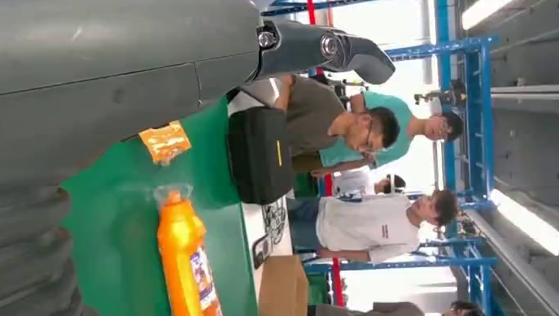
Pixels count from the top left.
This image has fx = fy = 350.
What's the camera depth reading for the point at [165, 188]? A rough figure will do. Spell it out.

fifty-nine centimetres

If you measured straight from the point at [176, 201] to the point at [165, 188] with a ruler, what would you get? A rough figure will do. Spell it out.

three centimetres

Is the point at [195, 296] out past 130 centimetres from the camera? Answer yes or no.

no

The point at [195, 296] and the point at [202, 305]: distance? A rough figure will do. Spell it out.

three centimetres

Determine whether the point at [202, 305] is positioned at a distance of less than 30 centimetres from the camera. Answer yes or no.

no

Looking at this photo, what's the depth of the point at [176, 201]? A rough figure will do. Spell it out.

fifty-nine centimetres

